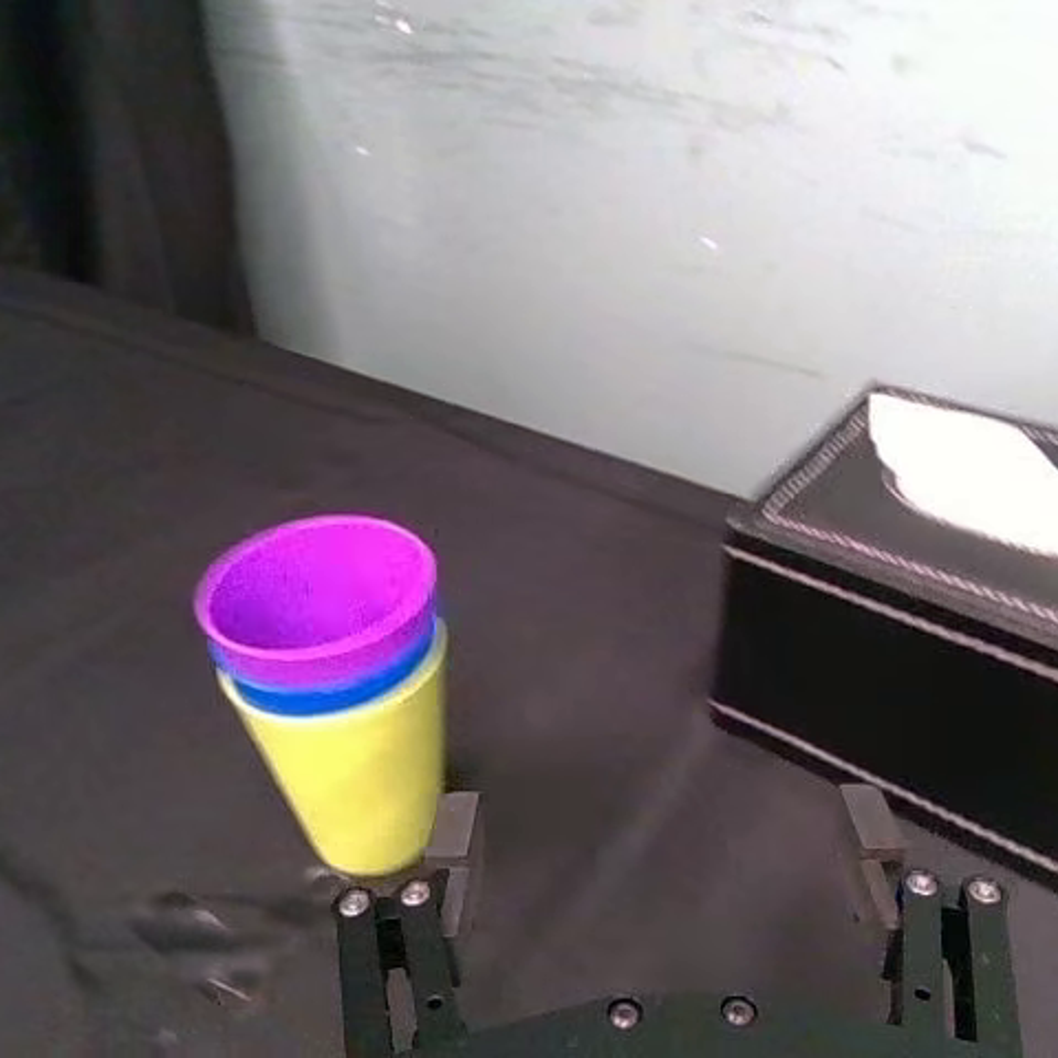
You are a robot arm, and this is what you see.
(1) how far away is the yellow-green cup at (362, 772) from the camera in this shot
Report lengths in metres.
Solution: 0.249 m
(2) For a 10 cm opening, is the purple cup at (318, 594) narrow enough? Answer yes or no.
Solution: Yes
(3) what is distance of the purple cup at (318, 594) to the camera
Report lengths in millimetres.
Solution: 271 mm
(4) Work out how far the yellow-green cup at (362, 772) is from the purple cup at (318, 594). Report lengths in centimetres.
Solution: 5.8 cm
